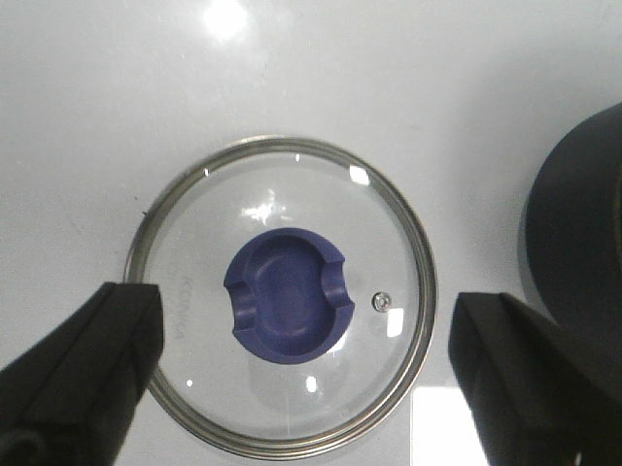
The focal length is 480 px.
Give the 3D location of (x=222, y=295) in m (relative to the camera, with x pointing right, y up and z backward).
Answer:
(-0.050, -0.046, -0.266)

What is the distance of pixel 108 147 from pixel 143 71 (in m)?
0.05

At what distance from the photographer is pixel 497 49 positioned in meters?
0.30

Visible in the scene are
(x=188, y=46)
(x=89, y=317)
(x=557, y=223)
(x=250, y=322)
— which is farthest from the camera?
(x=188, y=46)

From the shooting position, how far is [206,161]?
269 mm

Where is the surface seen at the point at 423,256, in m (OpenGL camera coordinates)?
(0.064, -0.025, -0.273)

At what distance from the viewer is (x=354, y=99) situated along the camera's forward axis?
0.28m

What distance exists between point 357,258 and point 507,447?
19.2 cm

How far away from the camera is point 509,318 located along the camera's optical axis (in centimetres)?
10.3

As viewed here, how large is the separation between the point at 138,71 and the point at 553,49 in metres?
0.25

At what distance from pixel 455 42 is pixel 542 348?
245 millimetres

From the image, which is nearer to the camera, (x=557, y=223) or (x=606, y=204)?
(x=606, y=204)

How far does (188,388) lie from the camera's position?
259 millimetres

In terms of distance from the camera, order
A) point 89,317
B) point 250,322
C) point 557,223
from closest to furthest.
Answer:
point 89,317, point 250,322, point 557,223

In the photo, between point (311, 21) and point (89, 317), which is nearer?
point (89, 317)

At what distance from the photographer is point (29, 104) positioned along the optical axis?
0.878 feet

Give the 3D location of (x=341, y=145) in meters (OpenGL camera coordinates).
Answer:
(0.018, 0.040, -0.282)

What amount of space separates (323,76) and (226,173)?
8.1cm

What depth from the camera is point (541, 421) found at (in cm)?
7.8

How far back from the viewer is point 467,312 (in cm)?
10.7

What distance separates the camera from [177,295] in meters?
0.26

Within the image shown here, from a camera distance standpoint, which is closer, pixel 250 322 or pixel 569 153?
pixel 250 322

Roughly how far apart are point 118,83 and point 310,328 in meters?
0.17
